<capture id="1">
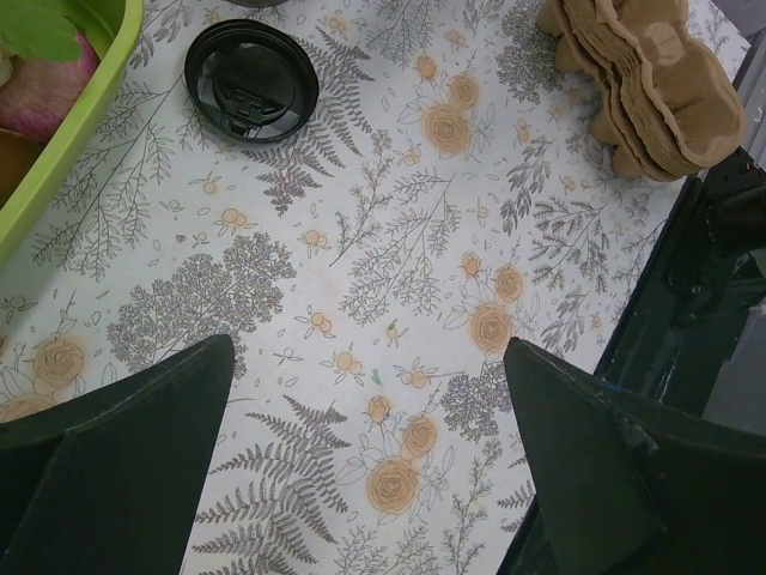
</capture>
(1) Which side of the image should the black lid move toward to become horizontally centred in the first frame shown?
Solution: Right.
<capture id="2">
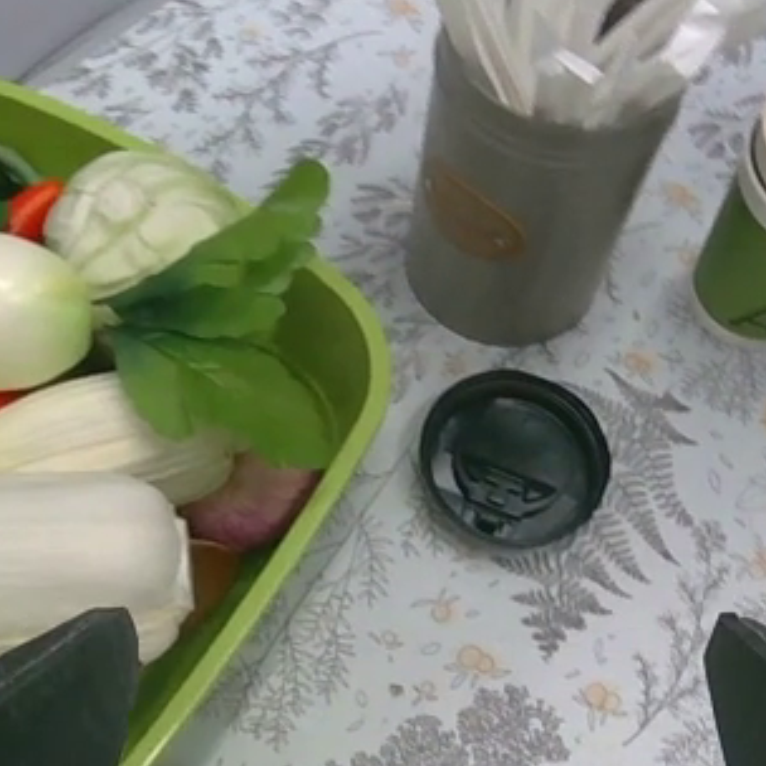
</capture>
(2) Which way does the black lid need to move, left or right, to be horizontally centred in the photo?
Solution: Left.
